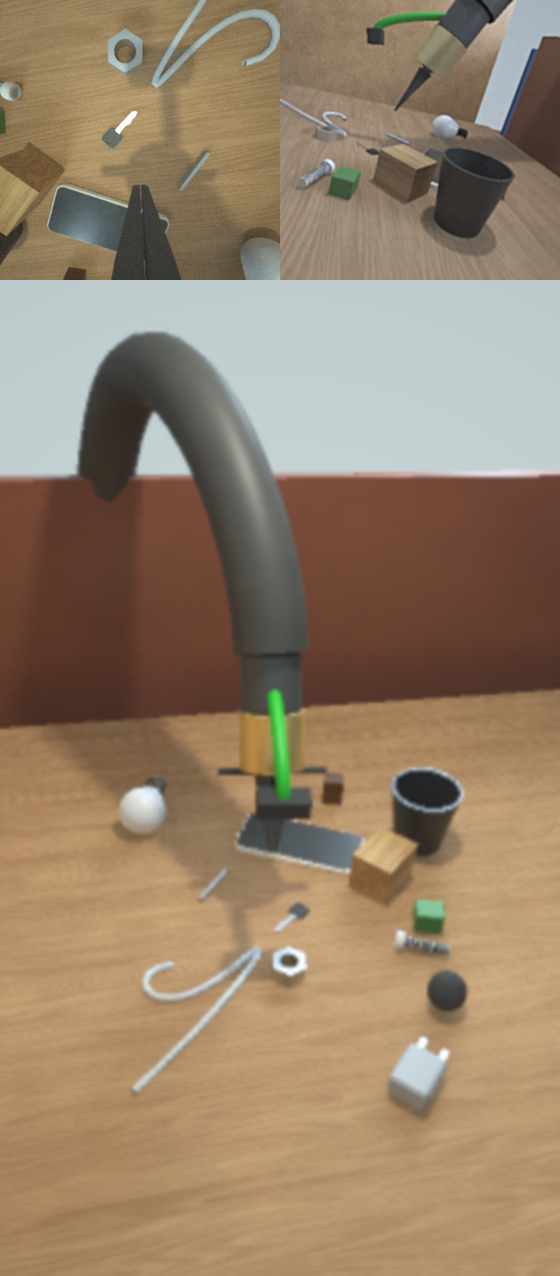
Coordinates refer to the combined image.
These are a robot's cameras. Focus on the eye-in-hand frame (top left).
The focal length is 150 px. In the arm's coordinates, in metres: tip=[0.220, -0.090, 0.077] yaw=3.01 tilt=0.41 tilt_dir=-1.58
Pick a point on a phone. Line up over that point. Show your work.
Phone: at (90, 216)
Where the gripper would land: (139, 154)
Offset right in the image ~ -0.059 m
Offset up in the image ~ -0.081 m
Image right, in the arm's axes = (cos(yaw), sin(yaw)) = (cos(3.01), sin(3.01)) = (-0.991, 0.131)
Image up, in the arm's axes = (-sin(yaw), cos(yaw)) = (-0.131, -0.991)
Move = offset right * image right + offset up * image up = -0.059 * (-0.991, 0.131) + (-0.081) * (-0.131, -0.991) = (0.069, 0.073) m
Target = tip + move = (0.220, -0.090) + (0.069, 0.073) = (0.289, -0.017) m
Distance to move = sqrt(0.069**2 + 0.073**2) = 0.100 m
Already lined up (within 0.02 m)? 0.100 >= 0.02, so no
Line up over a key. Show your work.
Key: at (115, 133)
Where the gripper would land: (139, 154)
Offset right in the image ~ -0.028 m
Offset up in the image ~ 0.024 m
Image right, in the arm's axes = (cos(yaw), sin(yaw)) = (cos(3.01), sin(3.01)) = (-0.991, 0.131)
Image up, in the arm's axes = (-sin(yaw), cos(yaw)) = (-0.131, -0.991)
Move = offset right * image right + offset up * image up = -0.028 * (-0.991, 0.131) + 0.024 * (-0.131, -0.991) = (0.025, -0.027) m
Target = tip + move = (0.220, -0.090) + (0.025, -0.027) = (0.245, -0.117) m
Distance to move = sqrt(0.025**2 + (-0.027)**2) = 0.037 m
Already lined up (within 0.02 m)? 0.037 >= 0.02, so no
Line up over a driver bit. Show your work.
Driver bit: at (193, 170)
Where the gripper would land: (139, 154)
Offset right in the image ~ 0.062 m
Offset up in the image ~ -0.015 m
Image right, in the arm's axes = (cos(yaw), sin(yaw)) = (cos(3.01), sin(3.01)) = (-0.991, 0.131)
Image up, in the arm's axes = (-sin(yaw), cos(yaw)) = (-0.131, -0.991)
Move = offset right * image right + offset up * image up = 0.062 * (-0.991, 0.131) + (-0.015) * (-0.131, -0.991) = (-0.059, 0.023) m
Target = tip + move = (0.220, -0.090) + (-0.059, 0.023) = (0.161, -0.067) m
Distance to move = sqrt((-0.059)**2 + 0.023**2) = 0.063 m
Already lined up (within 0.02 m)? 0.063 >= 0.02, so no
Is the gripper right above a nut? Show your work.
Nut: at (120, 43)
Where the gripper would land: (139, 154)
Offset right in the image ~ -0.023 m
Offset up in the image ~ 0.114 m
Image right, in the arm's axes = (cos(yaw), sin(yaw)) = (cos(3.01), sin(3.01)) = (-0.991, 0.131)
Image up, in the arm's axes = (-sin(yaw), cos(yaw)) = (-0.131, -0.991)
Move = offset right * image right + offset up * image up = -0.023 * (-0.991, 0.131) + 0.114 * (-0.131, -0.991) = (0.008, -0.116) m
Target = tip + move = (0.220, -0.090) + (0.008, -0.116) = (0.228, -0.206) m
Distance to move = sqrt(0.008**2 + (-0.116)**2) = 0.116 m
Lined up (within 0.02 m)? 0.116 >= 0.02, so no
